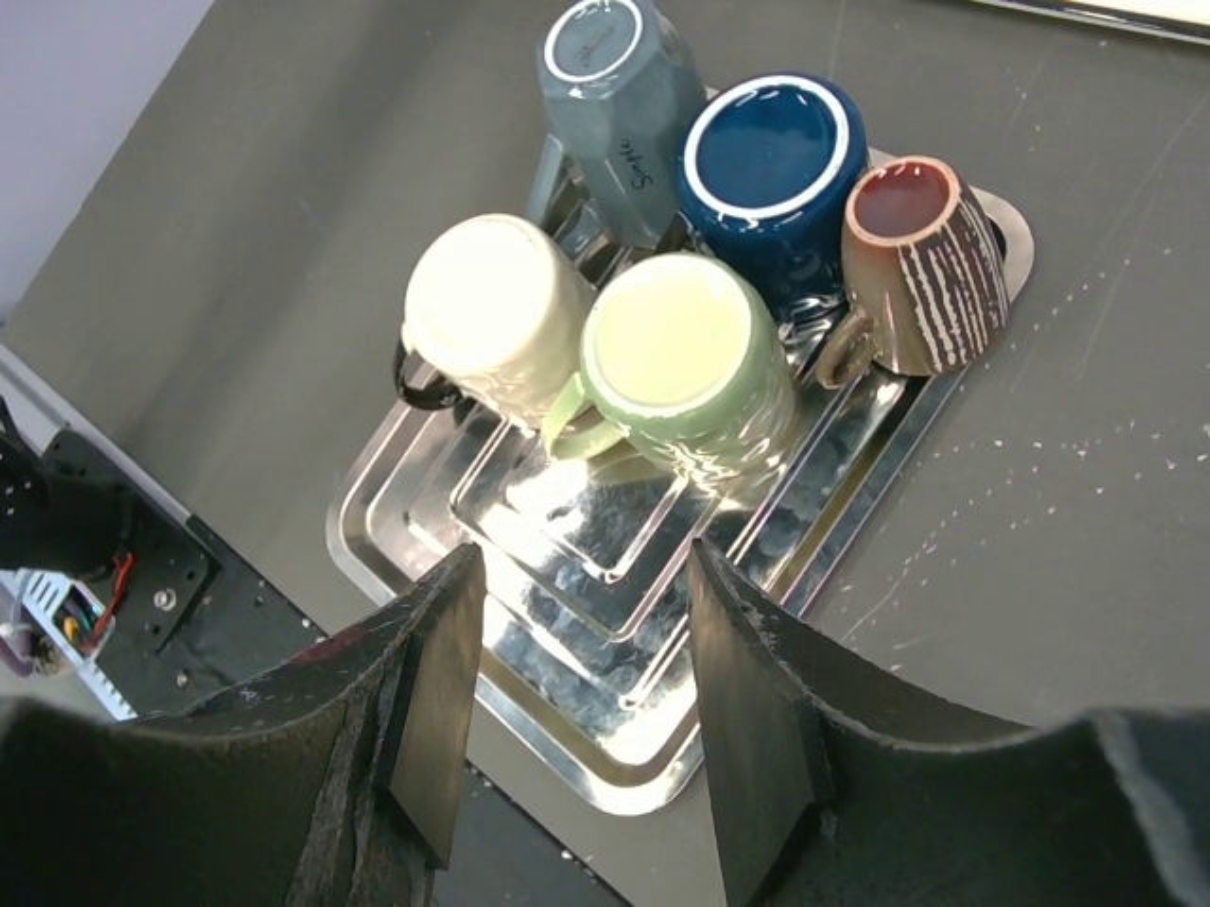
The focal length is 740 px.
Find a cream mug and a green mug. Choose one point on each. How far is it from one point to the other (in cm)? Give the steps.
Cream mug: at (498, 303), depth ≈ 34.2 cm
Green mug: at (687, 376), depth ≈ 29.8 cm
Gap across the image ≈ 9.1 cm
Depth gap = 34.2 - 29.8 = 4.4 cm
Distance = √(gap across the image² + depth gap²) = √(9.1² + 4.4²) = 10.1 cm
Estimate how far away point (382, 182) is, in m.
0.509
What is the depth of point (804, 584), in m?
0.342
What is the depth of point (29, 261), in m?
0.644
